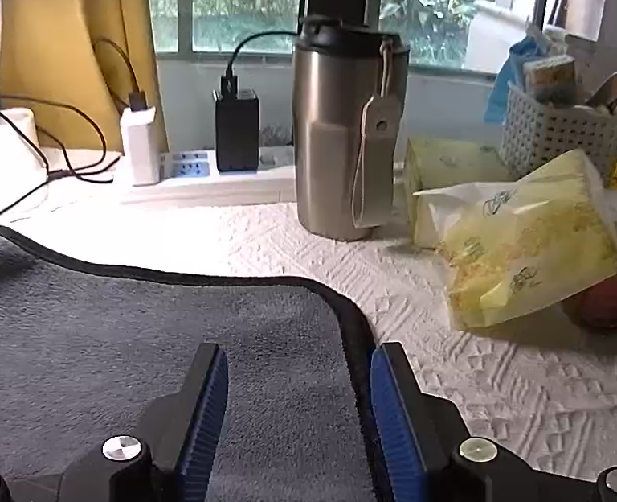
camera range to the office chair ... not in the image
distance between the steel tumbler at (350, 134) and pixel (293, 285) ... 11.4 cm
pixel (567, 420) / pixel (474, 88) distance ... 229.7 cm
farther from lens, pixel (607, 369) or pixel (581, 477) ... pixel (607, 369)
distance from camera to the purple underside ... no purple underside in view
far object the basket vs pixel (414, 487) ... the basket
